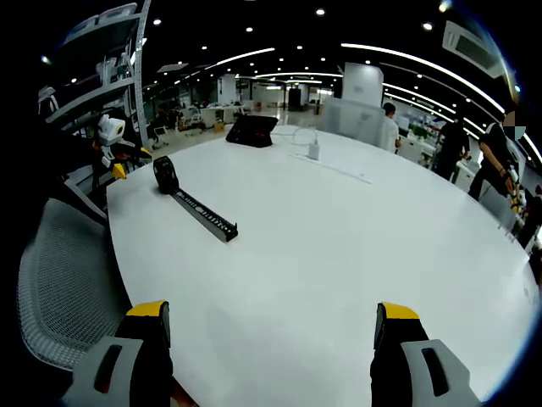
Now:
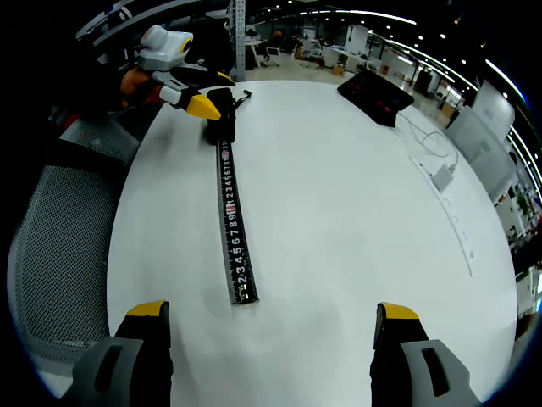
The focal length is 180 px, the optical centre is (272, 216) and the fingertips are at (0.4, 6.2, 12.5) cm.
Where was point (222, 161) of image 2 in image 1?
[182, 198]
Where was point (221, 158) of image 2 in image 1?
[179, 196]
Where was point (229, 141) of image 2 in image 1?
[178, 186]
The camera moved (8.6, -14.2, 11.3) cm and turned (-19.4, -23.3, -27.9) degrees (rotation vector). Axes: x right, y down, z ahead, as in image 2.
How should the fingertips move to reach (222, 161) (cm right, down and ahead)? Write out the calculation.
Same point in image 1: (182, 198)
Lens distortion: too large to triangulate
Depth by eye ≈ 22.7 cm
Right of the camera ≈ -6.7 cm
Down from the camera ≈ -7.4 cm
Offset = (right, down, depth) − fingertips = (-6.7, -7.4, 22.7) − (0.4, 6.2, 12.5) = (-7.1, -13.6, 10.2) cm
Would closing now pinch that exact spot? no
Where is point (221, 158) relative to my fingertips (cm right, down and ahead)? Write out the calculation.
Same point in image 1: (179, 196)
Lens distortion: too large to triangulate
Depth by eye ≈ 23.1 cm
Right of the camera ≈ -7.0 cm
Down from the camera ≈ -8.0 cm
Offset = (right, down, depth) − fingertips = (-7.0, -8.0, 23.1) − (0.4, 6.2, 12.5) = (-7.4, -14.2, 10.6) cm
Would closing now pinch that exact spot? no
